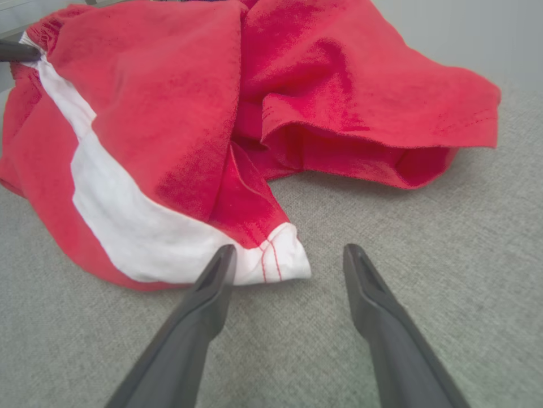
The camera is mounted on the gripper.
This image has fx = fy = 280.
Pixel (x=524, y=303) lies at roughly 96 millimeters from the camera.
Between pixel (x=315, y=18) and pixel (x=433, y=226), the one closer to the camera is pixel (x=433, y=226).
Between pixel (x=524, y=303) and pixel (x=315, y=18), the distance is 162 millimeters.
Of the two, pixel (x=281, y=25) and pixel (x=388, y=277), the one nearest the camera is pixel (x=388, y=277).
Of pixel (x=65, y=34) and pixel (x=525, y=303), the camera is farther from pixel (x=65, y=34).
